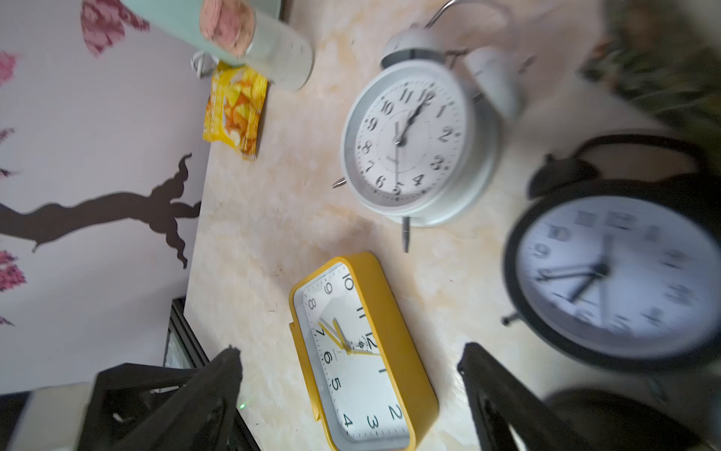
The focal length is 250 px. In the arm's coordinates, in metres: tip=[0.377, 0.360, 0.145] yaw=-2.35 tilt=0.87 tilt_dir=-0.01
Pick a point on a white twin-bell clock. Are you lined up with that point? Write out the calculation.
White twin-bell clock: at (413, 140)
Spot straight below the gripper: (459, 305)
Error right in the picture ≈ -0.013 m
Error up in the picture ≈ 0.110 m
Picture right, in the arm's axes = (cos(yaw), sin(yaw)) = (cos(-2.35), sin(-2.35)) = (-0.703, -0.711)
Picture up, in the arm's axes = (-sin(yaw), cos(yaw)) = (0.711, -0.703)
Move = error right * picture right + error up * picture up = -0.013 * (-0.703, -0.711) + 0.110 * (0.711, -0.703) = (0.087, -0.068) m
Target = tip + move = (0.377, 0.360) + (0.087, -0.068) = (0.464, 0.292) m
Distance to move = sqrt(0.087^2 + (-0.068)^2) = 0.110 m
Lined up (within 0.02 m)? 0.110 >= 0.02, so no
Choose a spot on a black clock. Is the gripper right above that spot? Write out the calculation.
Black clock: at (612, 273)
Spot straight below the gripper: (459, 305)
Error right in the picture ≈ 0.081 m
Error up in the picture ≈ 0.029 m
Picture right, in the arm's axes = (cos(yaw), sin(yaw)) = (cos(-2.35), sin(-2.35)) = (-0.703, -0.711)
Picture up, in the arm's axes = (-sin(yaw), cos(yaw)) = (0.711, -0.703)
Move = error right * picture right + error up * picture up = 0.081 * (-0.703, -0.711) + 0.029 * (0.711, -0.703) = (-0.036, -0.078) m
Target = tip + move = (0.377, 0.360) + (-0.036, -0.078) = (0.341, 0.282) m
Distance to move = sqrt((-0.036)^2 + (-0.078)^2) = 0.086 m
Lined up (within 0.02 m)? 0.086 >= 0.02, so no
